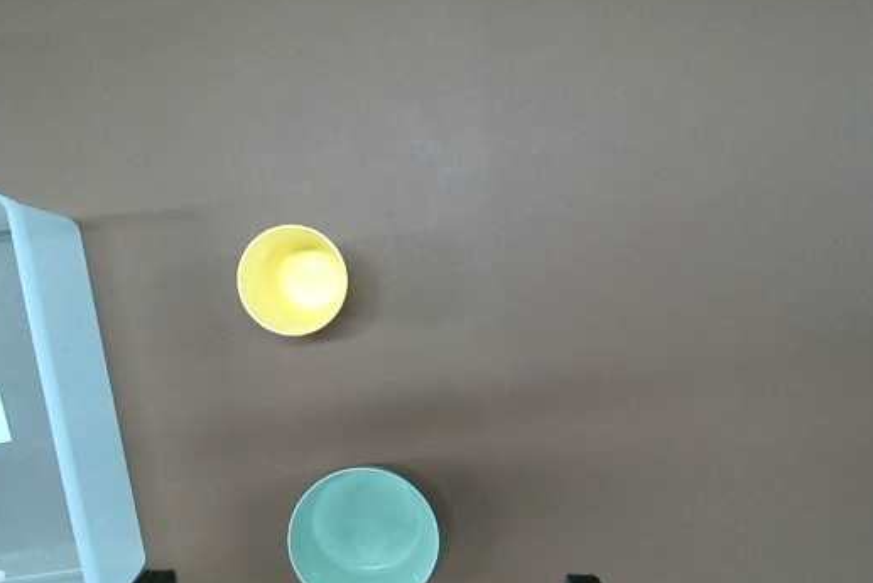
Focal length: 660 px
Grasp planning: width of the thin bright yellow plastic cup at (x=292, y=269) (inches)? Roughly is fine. 3 inches
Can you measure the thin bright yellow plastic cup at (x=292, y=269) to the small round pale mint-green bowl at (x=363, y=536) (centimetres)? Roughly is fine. 23 centimetres
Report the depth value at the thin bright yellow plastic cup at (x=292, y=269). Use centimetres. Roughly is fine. 53 centimetres
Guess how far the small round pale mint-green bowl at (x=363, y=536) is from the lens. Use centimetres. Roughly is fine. 56 centimetres
